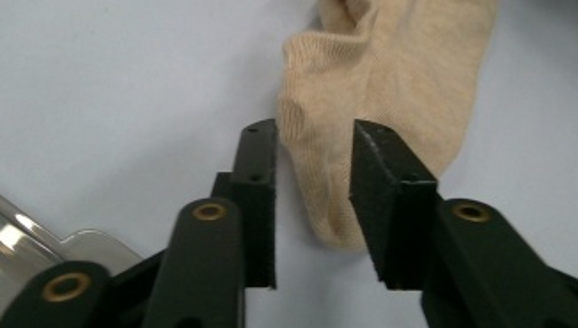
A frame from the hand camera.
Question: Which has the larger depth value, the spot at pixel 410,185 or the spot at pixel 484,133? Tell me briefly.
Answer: The spot at pixel 484,133 is deeper.

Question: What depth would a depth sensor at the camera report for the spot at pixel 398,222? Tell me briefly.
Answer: I'd say 0.075 m.

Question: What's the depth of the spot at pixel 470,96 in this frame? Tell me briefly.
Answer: About 0.159 m from the camera.

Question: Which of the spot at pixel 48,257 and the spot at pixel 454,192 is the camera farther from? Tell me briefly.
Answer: The more distant is the spot at pixel 454,192.

